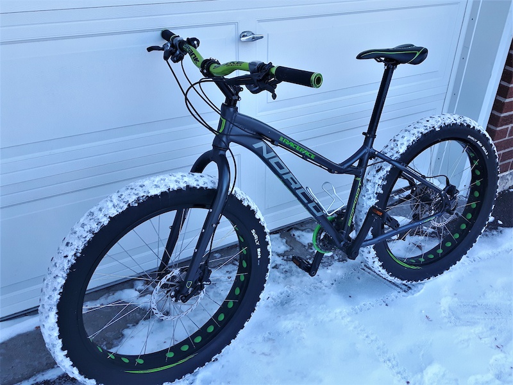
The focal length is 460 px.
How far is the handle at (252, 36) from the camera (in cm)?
171.4
